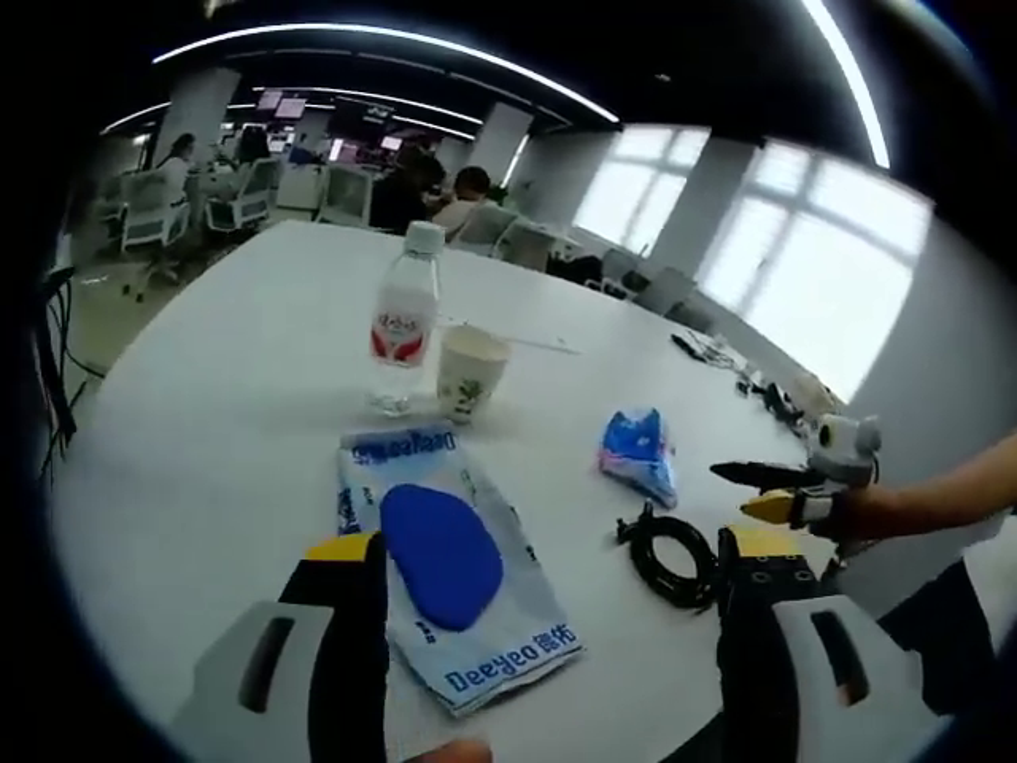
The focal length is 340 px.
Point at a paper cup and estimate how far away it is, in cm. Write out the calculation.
Position in the image: (474, 356)
Opposite edges: (439, 364), (494, 386)
Size in pixels = sqrt((494 - 439)^2 + (386 - 364)^2) = 59 px
Real size ≈ 5.6 cm
Depth = focal length * real size / size in pixels = 340 * 5.6 / 59 = 32.3 cm
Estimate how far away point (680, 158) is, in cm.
279.1
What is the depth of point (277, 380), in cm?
26.1
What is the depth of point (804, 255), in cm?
180.1
